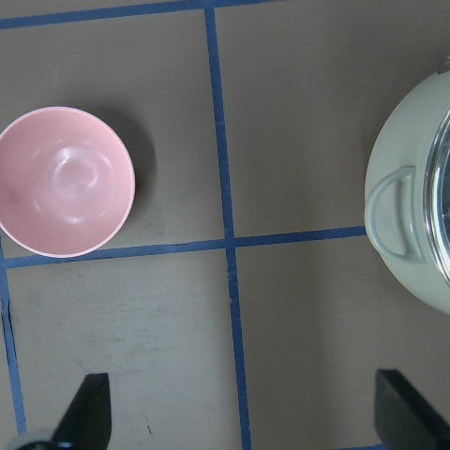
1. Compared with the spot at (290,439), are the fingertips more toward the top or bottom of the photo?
The fingertips are nearer the top of the photo than the spot at (290,439).
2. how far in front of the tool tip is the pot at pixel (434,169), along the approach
The along-axis distance from the fingertips to the pot at pixel (434,169) works out to 0.152 meters.
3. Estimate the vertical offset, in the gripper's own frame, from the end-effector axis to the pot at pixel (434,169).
For the arm to point straight at the pot at pixel (434,169), its up/down shift in the tool frame is 0.082 meters up.
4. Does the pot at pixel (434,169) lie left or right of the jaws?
Relative to the end effector, the pot at pixel (434,169) falls on the right.
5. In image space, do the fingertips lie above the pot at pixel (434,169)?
No.
